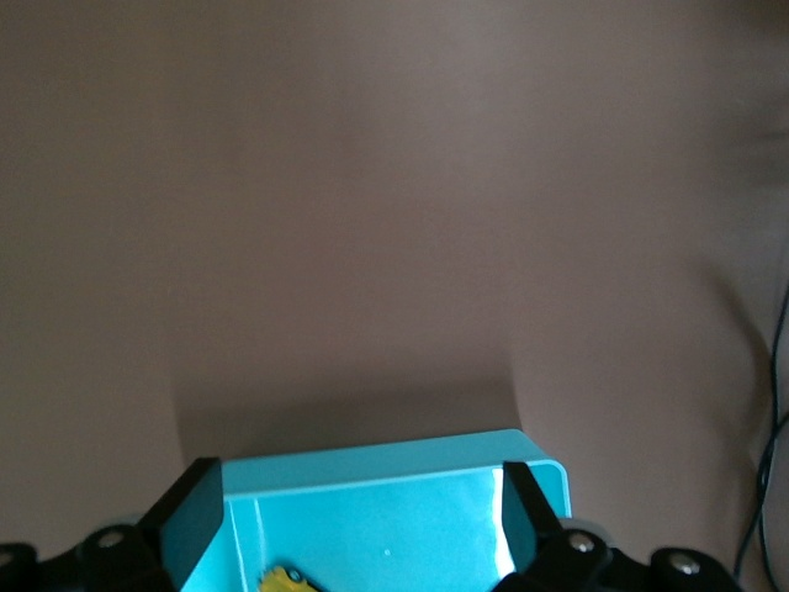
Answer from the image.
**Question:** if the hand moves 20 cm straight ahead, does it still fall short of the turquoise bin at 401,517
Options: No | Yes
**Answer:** Yes

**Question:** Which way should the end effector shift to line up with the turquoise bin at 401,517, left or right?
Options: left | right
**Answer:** right

